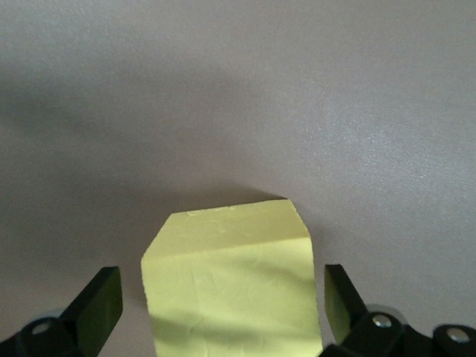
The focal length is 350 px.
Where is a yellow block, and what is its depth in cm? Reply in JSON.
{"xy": [229, 283], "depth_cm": 12.4}
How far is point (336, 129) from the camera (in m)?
0.178
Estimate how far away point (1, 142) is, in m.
0.177
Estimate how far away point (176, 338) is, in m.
0.125
